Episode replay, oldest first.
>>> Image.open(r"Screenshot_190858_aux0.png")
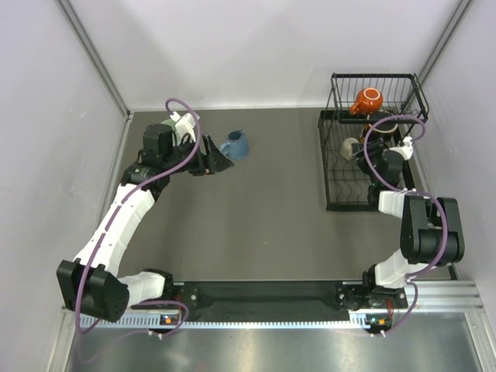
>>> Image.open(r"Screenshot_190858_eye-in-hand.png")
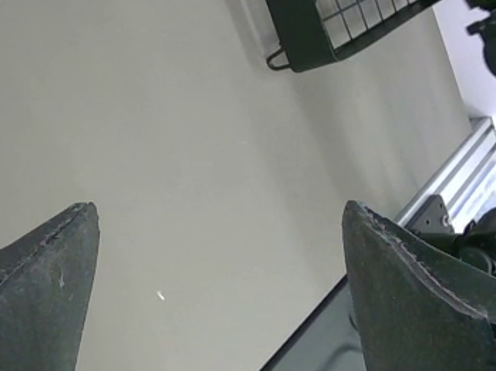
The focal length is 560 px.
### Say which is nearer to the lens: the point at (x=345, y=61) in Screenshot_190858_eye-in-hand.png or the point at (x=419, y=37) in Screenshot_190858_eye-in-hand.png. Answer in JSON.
{"estimate": "point at (x=345, y=61) in Screenshot_190858_eye-in-hand.png"}

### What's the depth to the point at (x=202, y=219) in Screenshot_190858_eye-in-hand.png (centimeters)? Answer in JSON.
{"estimate_cm": 46.1}

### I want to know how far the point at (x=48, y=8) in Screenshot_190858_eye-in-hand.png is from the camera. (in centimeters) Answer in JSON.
{"estimate_cm": 37.0}

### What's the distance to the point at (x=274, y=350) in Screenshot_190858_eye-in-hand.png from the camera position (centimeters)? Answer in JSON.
{"estimate_cm": 51.3}

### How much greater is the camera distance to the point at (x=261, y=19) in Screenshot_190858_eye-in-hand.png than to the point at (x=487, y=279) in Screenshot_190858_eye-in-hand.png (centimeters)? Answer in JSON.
{"estimate_cm": 42.3}

